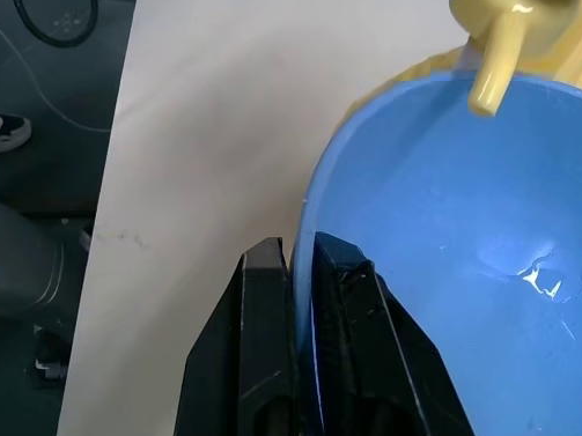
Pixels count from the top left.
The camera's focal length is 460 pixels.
**Identify the one closer to the camera: the point at 200,82 or the pump spout at 487,63.**
the pump spout at 487,63

**Estimate depth: the point at 499,406. A rough figure will do. Spell it out.**
one hundred thirty-four millimetres

**how far away is the point at 131,219 from the camera in this shot
A rough figure will do. Spell it out.**
two hundred eighty-three millimetres

**Depth order question: does the point at 248,280 come after the point at 181,207 going away from the camera? Answer yes or no.**
no

**From the camera's point of view, which is nearer: the point at 160,112 or the point at 312,388?**
the point at 312,388

